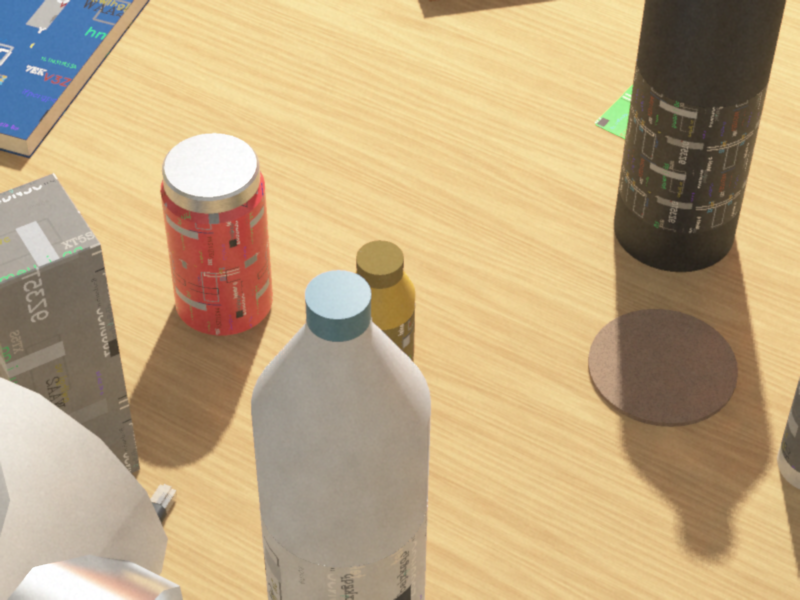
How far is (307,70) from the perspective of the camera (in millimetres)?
1359

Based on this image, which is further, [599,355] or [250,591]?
[599,355]

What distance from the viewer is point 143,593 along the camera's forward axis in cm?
52.5

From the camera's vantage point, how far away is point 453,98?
133.8cm

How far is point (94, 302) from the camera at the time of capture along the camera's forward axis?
0.969m

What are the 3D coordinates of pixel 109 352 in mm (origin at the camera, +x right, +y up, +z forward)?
(-170, -31, 1004)

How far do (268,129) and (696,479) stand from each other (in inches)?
17.27

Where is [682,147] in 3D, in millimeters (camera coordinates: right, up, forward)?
(186, 100, 1128)

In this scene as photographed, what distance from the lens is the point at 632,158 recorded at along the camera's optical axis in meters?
1.170

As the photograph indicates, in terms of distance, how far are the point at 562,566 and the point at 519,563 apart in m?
0.026

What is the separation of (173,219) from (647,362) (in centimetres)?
33.0

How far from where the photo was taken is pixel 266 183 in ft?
4.174

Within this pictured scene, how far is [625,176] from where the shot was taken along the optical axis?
119.1 cm

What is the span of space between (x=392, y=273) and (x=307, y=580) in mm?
250

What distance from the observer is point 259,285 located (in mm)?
1147

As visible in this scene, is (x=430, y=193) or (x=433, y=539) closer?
(x=433, y=539)

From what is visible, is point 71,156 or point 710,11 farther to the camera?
point 71,156
